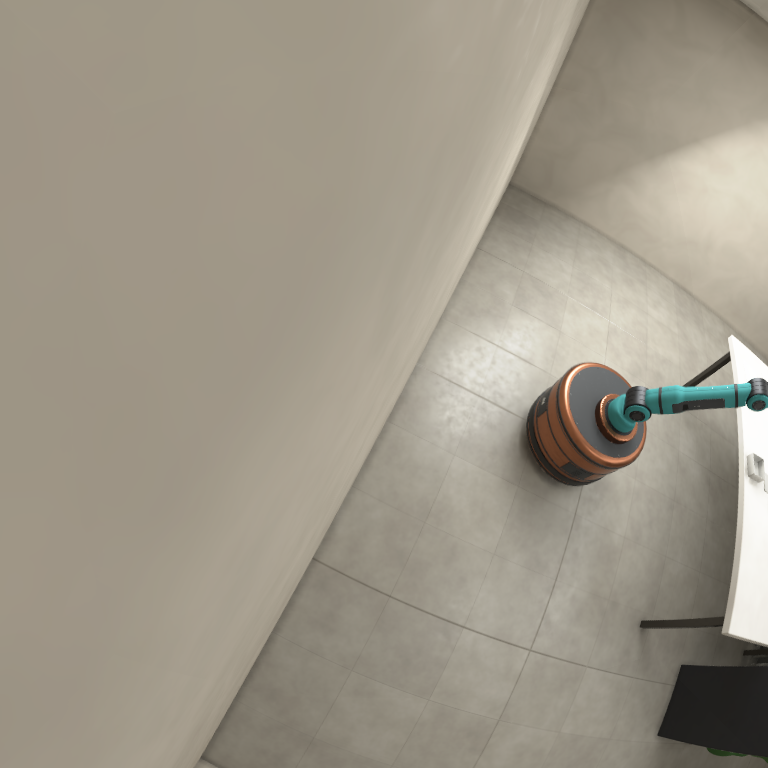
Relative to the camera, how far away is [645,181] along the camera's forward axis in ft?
8.849

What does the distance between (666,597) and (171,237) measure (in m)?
2.850

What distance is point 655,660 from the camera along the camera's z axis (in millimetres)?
1605

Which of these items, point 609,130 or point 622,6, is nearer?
point 622,6

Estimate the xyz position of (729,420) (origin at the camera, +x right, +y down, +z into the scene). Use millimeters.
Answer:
(3025, 320, 2573)

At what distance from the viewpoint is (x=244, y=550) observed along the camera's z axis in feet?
0.881

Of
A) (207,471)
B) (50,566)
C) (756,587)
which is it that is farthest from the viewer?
(756,587)

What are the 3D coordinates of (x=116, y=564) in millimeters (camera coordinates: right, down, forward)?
(-84, 57, 97)

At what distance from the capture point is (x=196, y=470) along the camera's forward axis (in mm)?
132

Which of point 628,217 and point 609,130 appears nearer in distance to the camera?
point 609,130

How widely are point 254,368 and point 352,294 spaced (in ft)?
0.324

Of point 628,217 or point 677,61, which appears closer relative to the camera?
point 677,61

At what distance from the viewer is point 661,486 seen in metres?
2.163

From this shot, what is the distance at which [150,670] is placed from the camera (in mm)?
159

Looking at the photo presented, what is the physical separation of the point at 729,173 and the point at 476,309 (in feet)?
8.852

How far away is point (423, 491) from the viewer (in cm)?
193.5

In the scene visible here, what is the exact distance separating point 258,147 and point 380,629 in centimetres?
191.2

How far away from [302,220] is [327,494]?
0.695 m

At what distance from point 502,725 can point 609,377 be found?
1900 mm

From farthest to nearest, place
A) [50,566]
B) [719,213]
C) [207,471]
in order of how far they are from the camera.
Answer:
1. [719,213]
2. [207,471]
3. [50,566]

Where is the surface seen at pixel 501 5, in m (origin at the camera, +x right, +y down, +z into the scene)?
(0.077, -0.247, 0.169)

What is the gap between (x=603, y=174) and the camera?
2.872 metres

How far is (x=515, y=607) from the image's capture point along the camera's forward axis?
1713 mm
